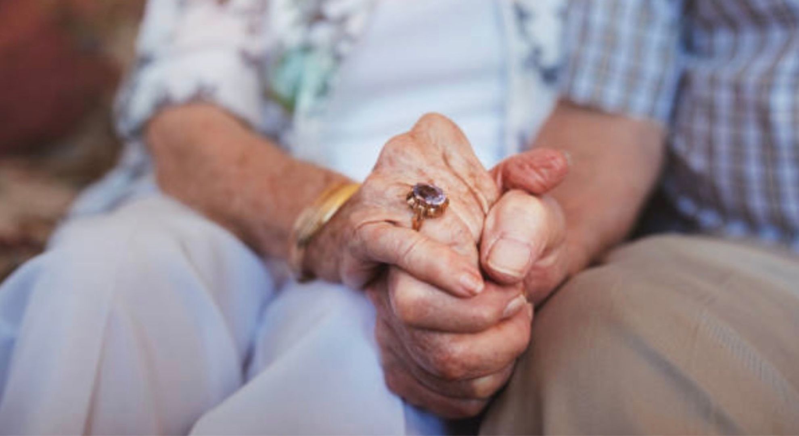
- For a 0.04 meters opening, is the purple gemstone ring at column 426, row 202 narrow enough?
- Yes
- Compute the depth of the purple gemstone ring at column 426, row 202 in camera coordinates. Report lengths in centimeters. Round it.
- ~53 centimeters
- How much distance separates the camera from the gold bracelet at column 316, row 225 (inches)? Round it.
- ~25 inches
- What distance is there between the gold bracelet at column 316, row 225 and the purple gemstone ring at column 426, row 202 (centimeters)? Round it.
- ~12 centimeters
